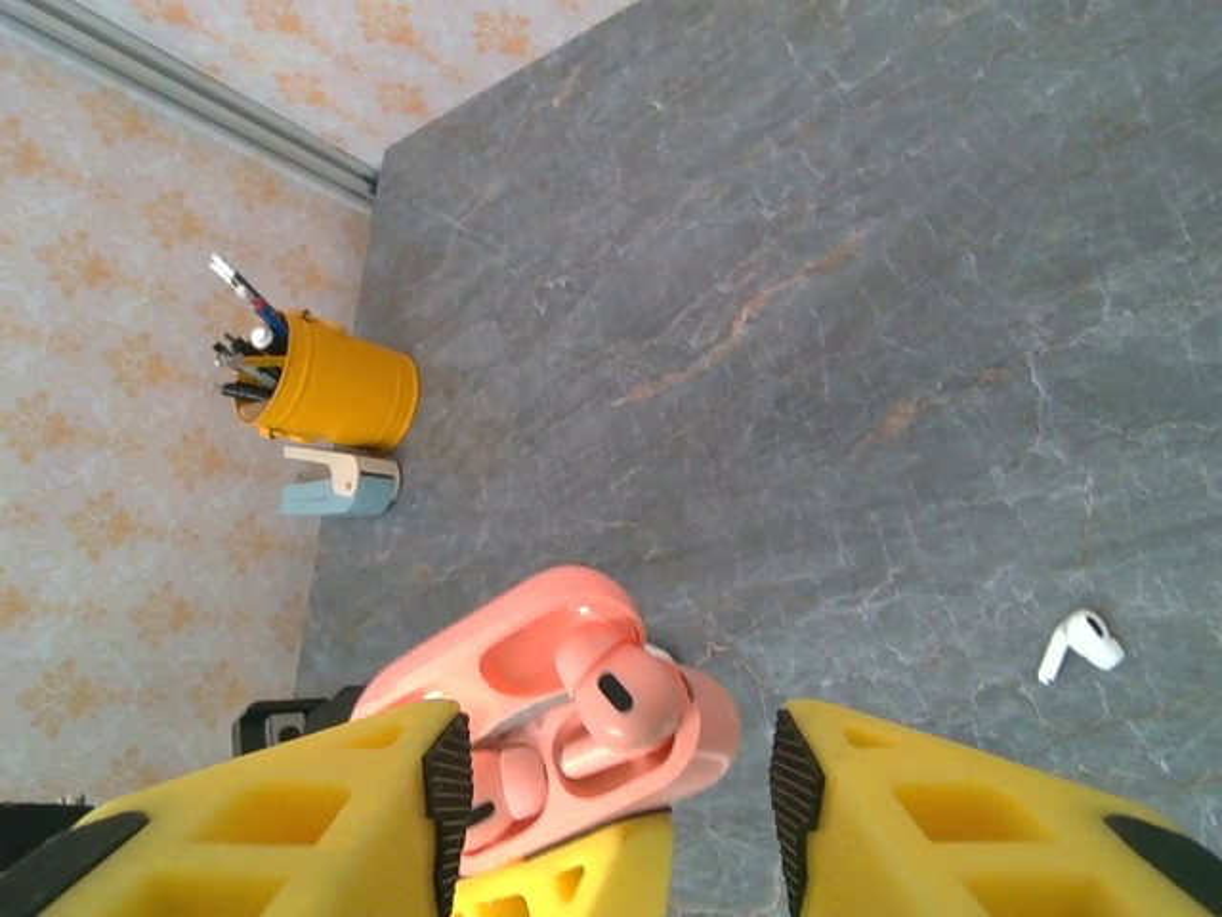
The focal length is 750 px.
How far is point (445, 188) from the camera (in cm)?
67.8
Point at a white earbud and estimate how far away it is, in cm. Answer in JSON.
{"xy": [1083, 631], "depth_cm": 27.9}
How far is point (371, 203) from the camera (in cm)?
83.4
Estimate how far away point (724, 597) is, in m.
0.399
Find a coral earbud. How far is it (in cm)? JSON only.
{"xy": [631, 696], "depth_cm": 11.2}
